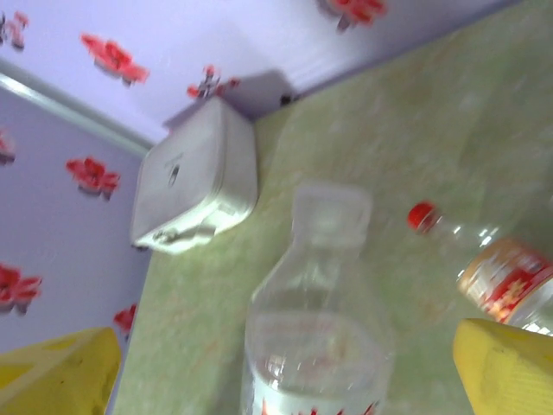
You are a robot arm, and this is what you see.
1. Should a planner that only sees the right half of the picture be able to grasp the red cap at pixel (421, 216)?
yes
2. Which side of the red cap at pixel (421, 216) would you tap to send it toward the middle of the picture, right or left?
right
